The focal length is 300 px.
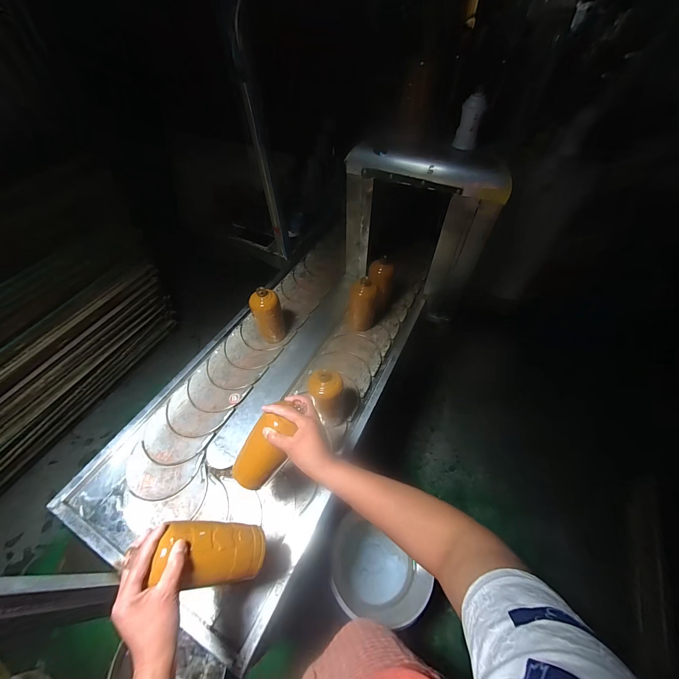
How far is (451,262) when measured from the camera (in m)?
0.896

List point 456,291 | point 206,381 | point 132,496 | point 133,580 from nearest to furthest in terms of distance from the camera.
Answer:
point 133,580, point 132,496, point 206,381, point 456,291

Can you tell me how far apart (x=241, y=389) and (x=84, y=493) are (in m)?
0.409

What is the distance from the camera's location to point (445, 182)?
0.729 m

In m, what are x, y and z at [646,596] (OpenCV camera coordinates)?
(0.986, 0.824, 0.950)

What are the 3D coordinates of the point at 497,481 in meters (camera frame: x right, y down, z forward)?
(0.712, 0.639, 1.329)

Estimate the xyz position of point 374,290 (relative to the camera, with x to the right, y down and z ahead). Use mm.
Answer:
(102, -141, 860)

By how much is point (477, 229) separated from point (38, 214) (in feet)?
5.068

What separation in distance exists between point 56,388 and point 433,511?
1674 millimetres

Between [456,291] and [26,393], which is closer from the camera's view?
[456,291]

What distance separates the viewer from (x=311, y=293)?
111.4 cm

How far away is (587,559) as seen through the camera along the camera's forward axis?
1077mm

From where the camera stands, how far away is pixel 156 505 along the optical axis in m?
0.664

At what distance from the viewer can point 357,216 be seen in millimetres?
923

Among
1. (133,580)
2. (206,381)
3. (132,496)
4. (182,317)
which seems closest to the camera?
(133,580)

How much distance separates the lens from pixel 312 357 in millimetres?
898

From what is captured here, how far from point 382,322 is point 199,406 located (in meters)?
0.604

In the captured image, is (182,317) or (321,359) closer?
(321,359)

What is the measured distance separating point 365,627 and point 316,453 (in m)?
0.421

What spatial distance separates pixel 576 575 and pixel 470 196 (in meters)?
1.388

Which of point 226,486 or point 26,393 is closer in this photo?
point 226,486

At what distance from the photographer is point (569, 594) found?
1088mm

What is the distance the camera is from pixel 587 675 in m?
0.163
